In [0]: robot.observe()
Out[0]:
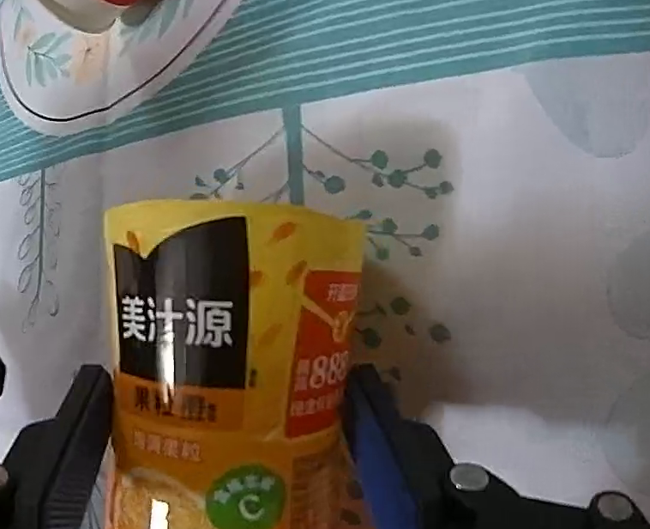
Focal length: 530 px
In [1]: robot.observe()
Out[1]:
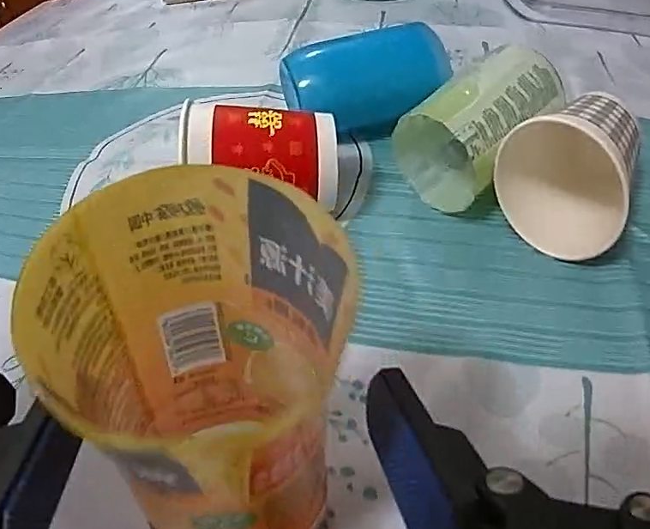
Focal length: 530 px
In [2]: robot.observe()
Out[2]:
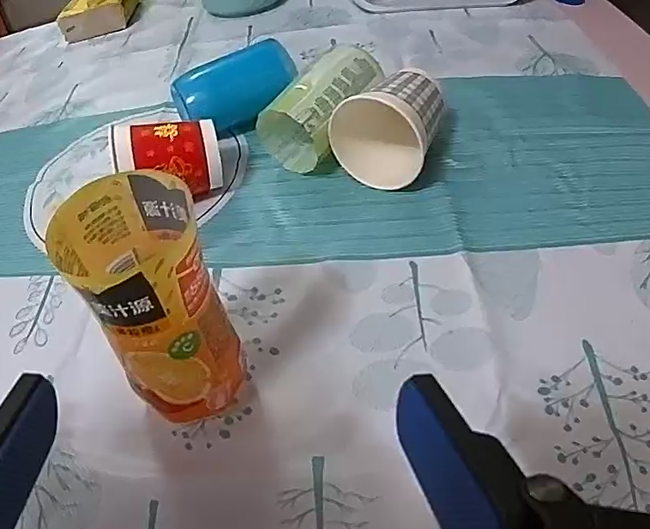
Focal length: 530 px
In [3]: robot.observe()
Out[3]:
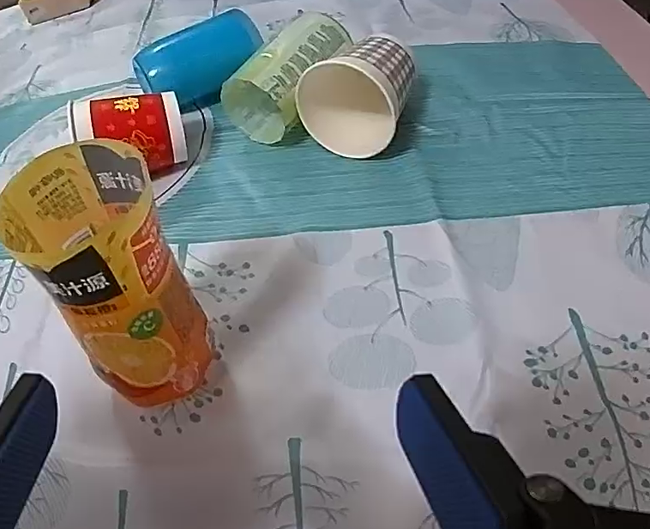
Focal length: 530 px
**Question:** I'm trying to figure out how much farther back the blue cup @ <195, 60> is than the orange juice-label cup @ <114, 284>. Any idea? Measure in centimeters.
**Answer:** 20.5

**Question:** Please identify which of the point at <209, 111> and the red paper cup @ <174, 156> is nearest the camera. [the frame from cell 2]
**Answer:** red paper cup @ <174, 156>

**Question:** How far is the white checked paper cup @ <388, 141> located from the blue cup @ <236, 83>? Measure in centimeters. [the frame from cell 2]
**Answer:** 14.2

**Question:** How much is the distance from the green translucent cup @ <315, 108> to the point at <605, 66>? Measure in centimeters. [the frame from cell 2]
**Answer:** 35.3

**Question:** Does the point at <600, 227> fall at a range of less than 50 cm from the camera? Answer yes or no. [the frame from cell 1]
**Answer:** Yes.

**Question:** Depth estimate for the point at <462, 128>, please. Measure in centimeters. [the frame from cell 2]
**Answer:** 42.2

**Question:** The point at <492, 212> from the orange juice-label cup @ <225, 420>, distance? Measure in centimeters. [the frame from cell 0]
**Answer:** 7.9

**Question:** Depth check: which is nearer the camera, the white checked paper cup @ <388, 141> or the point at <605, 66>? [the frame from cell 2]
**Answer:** white checked paper cup @ <388, 141>

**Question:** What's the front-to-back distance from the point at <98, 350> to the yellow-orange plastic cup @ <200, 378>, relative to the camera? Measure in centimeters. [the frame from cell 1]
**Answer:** 3.3

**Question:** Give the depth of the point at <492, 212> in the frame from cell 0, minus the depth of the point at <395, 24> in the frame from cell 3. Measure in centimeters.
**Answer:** -36.9

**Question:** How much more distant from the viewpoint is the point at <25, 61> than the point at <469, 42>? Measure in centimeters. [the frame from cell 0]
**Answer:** 9.1

